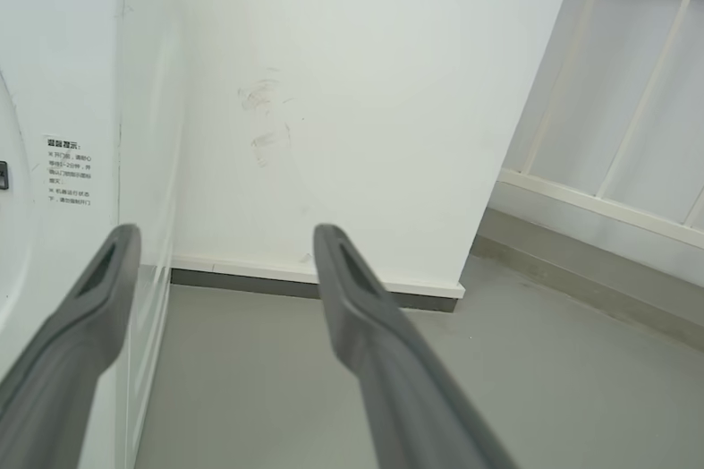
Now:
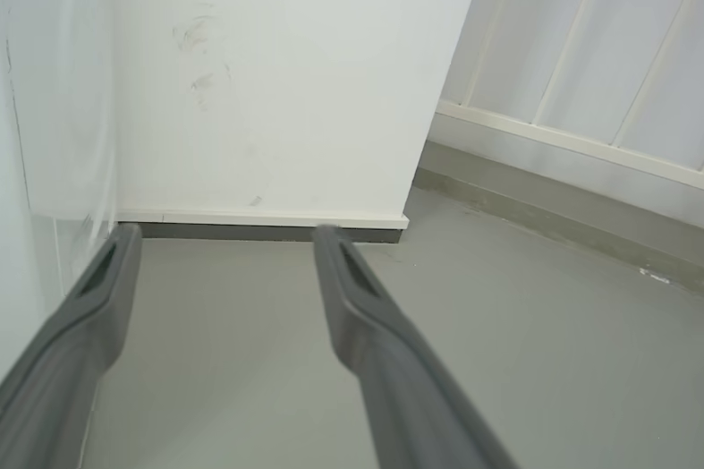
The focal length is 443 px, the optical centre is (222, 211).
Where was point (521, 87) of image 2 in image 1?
[584, 158]
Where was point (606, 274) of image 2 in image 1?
[679, 362]
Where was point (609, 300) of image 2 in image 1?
[682, 391]
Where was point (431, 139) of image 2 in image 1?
[491, 206]
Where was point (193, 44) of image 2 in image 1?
[257, 105]
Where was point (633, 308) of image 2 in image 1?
out of view
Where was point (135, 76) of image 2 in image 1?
[200, 132]
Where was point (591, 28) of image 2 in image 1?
[661, 103]
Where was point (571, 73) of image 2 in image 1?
[639, 147]
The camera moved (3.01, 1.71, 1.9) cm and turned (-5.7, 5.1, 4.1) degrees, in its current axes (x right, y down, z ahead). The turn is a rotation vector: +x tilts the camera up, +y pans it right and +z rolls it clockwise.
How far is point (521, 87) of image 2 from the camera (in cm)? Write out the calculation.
Match in image 1: (584, 158)
Lens distortion: too large to triangulate
Depth ≈ 137.5 cm
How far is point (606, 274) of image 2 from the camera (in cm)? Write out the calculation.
Match in image 1: (679, 362)
Lens distortion: too large to triangulate
Depth ≈ 107.6 cm
